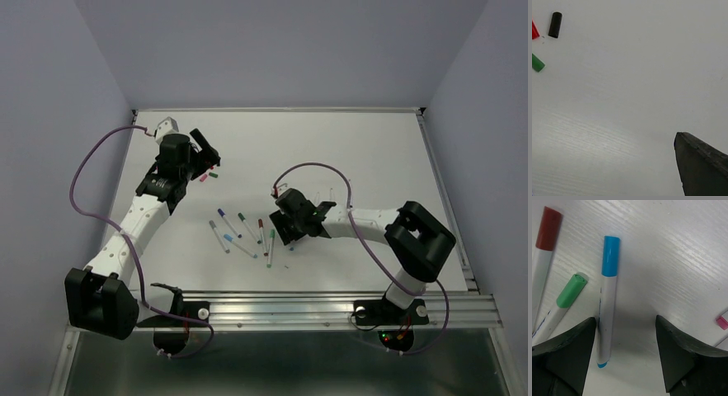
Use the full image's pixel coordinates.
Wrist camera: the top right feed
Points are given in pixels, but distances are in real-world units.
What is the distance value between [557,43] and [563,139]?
119 millimetres

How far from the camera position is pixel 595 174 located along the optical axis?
0.36 m

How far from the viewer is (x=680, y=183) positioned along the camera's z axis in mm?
441

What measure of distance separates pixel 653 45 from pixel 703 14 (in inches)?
5.24

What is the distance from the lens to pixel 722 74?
51.7cm

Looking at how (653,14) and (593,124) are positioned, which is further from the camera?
(653,14)

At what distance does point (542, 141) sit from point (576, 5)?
181 mm

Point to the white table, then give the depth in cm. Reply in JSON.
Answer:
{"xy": [679, 38], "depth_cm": 46.6}

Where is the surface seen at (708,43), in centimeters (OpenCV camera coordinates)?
(13.6, -9.4, 50.5)

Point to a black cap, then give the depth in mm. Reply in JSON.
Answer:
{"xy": [556, 24], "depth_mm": 346}

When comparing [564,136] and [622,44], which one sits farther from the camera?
[622,44]

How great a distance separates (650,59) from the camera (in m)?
0.43

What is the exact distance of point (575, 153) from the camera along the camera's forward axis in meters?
0.35

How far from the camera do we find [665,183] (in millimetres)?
425

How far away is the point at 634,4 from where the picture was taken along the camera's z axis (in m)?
0.42

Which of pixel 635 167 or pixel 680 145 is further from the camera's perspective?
pixel 635 167

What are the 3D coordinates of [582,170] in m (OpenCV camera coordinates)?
(-0.060, 0.093, 0.354)

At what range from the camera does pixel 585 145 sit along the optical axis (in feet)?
1.18

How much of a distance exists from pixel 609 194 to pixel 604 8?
25.5 centimetres
